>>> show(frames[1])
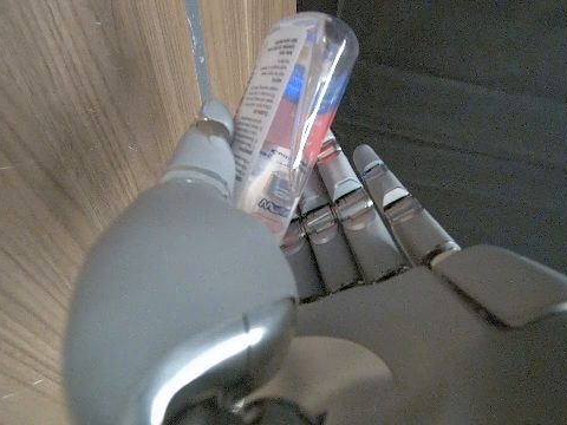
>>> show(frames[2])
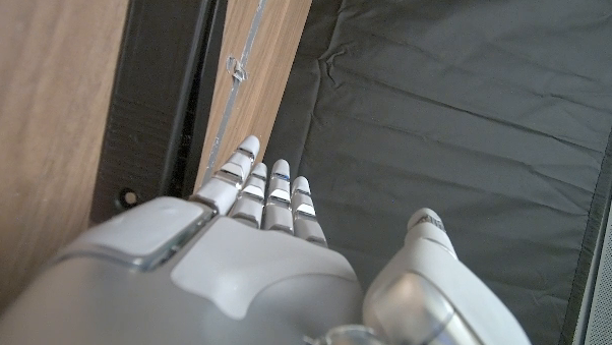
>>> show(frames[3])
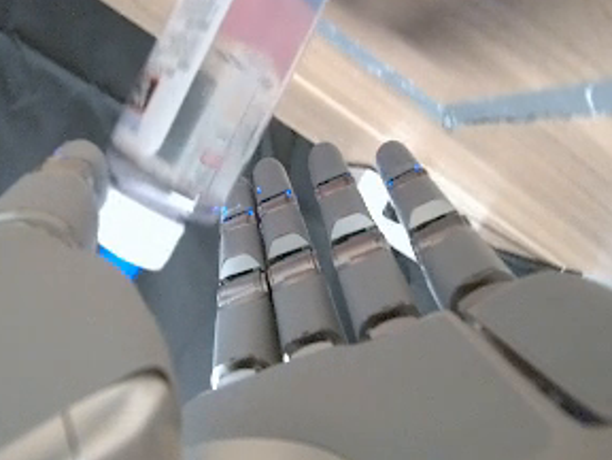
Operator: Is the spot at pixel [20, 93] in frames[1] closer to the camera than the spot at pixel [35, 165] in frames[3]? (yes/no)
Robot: Yes.
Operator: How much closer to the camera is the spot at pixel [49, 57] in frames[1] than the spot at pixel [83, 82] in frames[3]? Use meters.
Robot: 0.263 metres.
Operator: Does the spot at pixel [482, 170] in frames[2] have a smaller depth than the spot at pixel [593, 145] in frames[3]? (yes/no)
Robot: No.
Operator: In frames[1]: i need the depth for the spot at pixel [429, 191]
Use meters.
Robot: 0.538 metres.
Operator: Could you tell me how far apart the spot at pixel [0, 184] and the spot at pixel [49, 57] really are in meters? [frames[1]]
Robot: 0.074 metres.
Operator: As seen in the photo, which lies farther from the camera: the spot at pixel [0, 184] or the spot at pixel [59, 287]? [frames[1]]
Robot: The spot at pixel [59, 287].
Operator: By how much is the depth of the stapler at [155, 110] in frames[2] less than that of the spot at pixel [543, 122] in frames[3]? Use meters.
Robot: 0.080 metres.
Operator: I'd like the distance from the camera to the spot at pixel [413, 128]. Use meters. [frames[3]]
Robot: 0.302 metres.
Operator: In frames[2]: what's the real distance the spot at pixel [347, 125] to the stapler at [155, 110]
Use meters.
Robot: 0.469 metres.
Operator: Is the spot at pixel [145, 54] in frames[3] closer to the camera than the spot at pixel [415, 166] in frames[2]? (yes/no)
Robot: Yes.
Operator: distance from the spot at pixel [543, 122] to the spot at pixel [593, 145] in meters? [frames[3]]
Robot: 0.021 metres.
